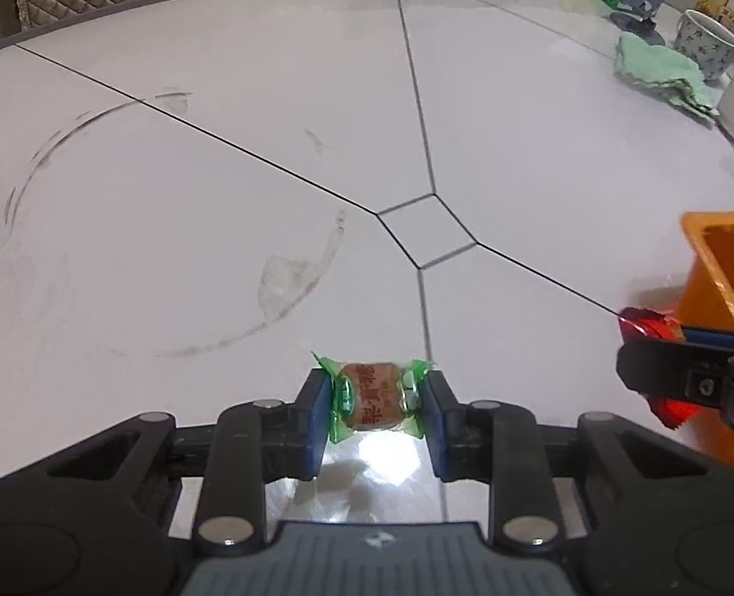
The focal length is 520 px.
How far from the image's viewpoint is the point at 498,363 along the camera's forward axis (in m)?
0.265

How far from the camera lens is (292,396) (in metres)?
0.239

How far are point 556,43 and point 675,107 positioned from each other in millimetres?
149

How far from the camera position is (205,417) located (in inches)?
8.90

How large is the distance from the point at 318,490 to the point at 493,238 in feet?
0.601

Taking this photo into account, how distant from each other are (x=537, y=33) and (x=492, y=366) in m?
0.416

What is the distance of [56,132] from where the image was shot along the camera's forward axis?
0.308 metres

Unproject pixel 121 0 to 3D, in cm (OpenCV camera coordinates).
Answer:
(-51.2, -59.8, 85.3)

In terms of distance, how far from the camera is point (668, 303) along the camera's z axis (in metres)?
0.307

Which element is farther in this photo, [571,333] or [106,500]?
[571,333]

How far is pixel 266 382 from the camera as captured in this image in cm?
24.1

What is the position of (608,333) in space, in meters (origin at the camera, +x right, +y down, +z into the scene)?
(0.143, 0.023, 0.285)

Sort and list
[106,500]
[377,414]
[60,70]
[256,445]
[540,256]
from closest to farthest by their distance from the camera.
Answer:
[106,500] < [256,445] < [377,414] < [540,256] < [60,70]

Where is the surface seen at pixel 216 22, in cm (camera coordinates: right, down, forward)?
(-13.9, -24.7, 41.1)

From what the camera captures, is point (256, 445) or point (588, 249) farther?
point (588, 249)

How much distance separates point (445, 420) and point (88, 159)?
301 millimetres

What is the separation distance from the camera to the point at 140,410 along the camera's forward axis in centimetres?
22.2

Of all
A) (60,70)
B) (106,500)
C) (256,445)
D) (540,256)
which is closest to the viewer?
(106,500)

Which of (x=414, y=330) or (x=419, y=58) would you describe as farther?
(x=419, y=58)

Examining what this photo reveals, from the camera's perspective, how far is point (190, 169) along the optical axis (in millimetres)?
306

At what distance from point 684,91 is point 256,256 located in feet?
1.565

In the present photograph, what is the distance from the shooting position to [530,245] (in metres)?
0.314

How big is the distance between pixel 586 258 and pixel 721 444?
0.490 feet
